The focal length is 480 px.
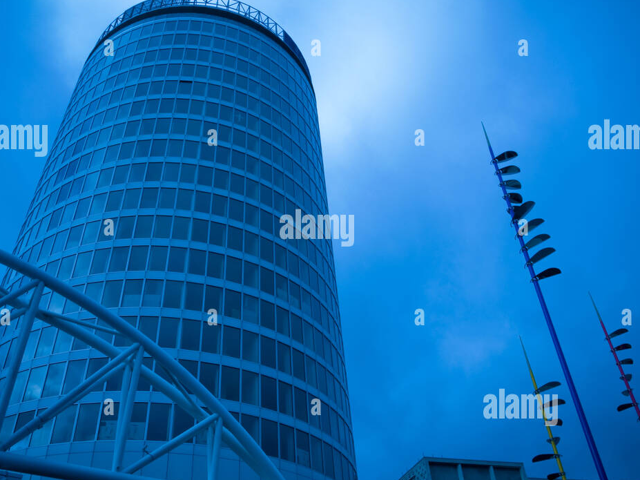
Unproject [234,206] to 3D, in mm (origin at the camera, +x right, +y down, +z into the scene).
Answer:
(-7617, -2908, 42767)

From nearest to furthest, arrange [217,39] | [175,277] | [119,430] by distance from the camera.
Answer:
[119,430]
[175,277]
[217,39]

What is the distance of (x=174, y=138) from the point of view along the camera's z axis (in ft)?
147

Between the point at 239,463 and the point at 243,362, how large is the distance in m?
6.96

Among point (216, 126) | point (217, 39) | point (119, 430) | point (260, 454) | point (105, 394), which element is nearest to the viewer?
point (119, 430)

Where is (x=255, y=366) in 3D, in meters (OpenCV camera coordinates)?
(-4.78, 9.38, 35.28)

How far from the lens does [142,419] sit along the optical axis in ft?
99.4

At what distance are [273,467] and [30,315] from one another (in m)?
10.6

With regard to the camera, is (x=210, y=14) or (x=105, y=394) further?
(x=210, y=14)

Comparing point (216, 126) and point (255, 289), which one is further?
point (216, 126)

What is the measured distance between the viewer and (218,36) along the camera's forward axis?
5622 cm

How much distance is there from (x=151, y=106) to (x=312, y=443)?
3469 centimetres

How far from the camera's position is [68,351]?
109 feet

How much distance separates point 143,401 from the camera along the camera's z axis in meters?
30.9

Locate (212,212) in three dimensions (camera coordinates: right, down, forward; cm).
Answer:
(-926, -234, 4132)

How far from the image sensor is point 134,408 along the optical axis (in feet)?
100

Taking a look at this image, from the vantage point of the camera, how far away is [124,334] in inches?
644

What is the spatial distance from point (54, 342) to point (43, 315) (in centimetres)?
1987

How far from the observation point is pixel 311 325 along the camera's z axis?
42147mm

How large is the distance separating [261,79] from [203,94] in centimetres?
879

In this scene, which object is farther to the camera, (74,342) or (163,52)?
(163,52)

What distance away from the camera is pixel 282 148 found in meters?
51.2

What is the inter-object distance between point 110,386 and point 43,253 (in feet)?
49.6
